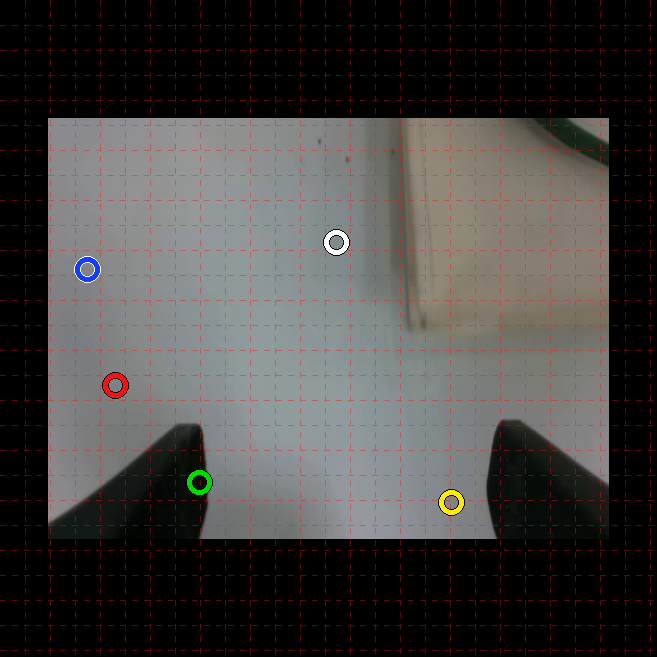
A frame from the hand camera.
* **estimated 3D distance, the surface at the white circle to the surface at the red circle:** 18 cm.
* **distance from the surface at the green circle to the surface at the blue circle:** 30 cm.
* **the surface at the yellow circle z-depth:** 36 cm.
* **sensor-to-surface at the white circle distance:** 37 cm.
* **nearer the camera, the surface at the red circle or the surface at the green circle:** The surface at the green circle.
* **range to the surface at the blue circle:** 37 cm.
